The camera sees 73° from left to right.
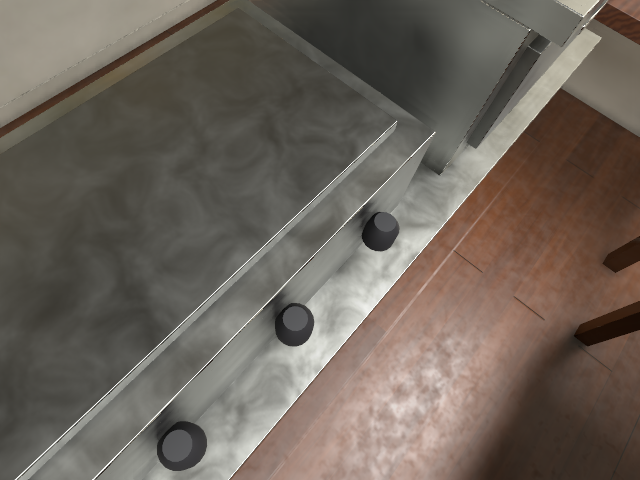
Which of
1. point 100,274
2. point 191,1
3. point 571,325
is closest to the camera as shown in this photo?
point 100,274

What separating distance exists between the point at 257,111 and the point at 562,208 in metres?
1.736

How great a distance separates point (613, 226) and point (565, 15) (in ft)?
5.579

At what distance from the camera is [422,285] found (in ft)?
5.345

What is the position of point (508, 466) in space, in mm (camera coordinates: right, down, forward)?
(607, 729, 1386)

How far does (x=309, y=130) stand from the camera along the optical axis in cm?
51.5

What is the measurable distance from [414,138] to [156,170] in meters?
0.315

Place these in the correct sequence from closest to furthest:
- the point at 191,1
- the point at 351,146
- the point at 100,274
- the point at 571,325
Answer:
the point at 100,274, the point at 351,146, the point at 571,325, the point at 191,1

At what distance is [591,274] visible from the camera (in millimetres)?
1723

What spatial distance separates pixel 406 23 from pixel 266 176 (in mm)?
316

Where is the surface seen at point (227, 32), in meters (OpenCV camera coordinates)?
(-0.123, -0.276, 0.572)

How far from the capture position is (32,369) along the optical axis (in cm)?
37.2

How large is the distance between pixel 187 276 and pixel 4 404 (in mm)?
179

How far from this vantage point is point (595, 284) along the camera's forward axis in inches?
67.13

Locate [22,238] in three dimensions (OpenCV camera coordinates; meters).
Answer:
(-0.291, -0.001, 0.422)

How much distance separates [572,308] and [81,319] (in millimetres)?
1737

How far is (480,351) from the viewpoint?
1541 mm

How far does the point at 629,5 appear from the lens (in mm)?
1128

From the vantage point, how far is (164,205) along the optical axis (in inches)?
17.82

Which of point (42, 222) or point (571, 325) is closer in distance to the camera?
point (42, 222)

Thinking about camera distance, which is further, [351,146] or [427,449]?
[427,449]

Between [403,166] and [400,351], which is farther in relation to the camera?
[400,351]

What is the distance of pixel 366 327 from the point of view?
1537mm
